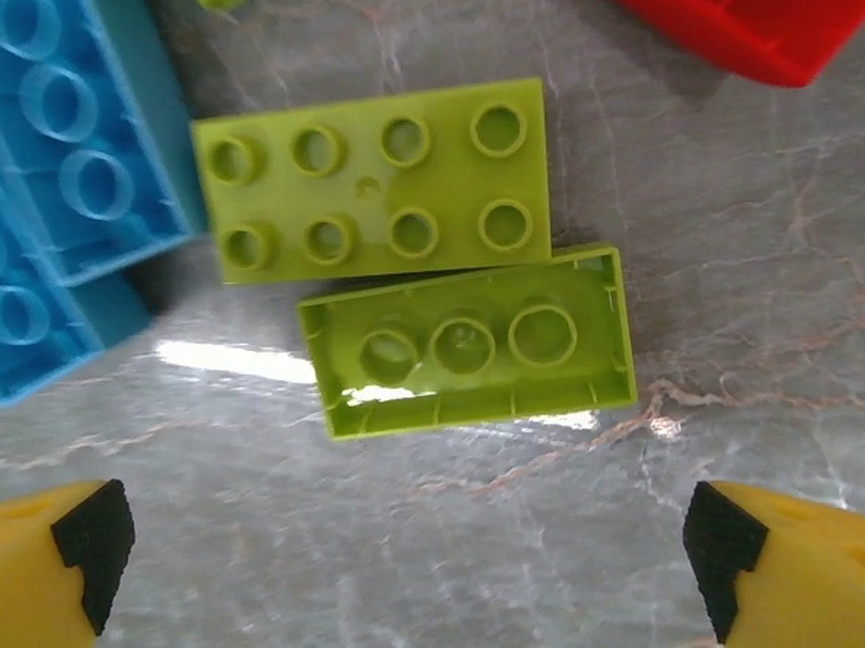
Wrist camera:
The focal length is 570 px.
Someone meant to say 'the left one' of the blue brick at pixel <47, 40> and the lime green brick at pixel <423, 181>, as the camera sees them, but said 'the right one' by mistake. Which did they intend, the lime green brick at pixel <423, 181> or the blue brick at pixel <47, 40>?
the blue brick
If image x increased to the left instead, would the x of the blue brick at pixel <47, 40> minus the x of the lime green brick at pixel <423, 181> be positive or negative?
positive
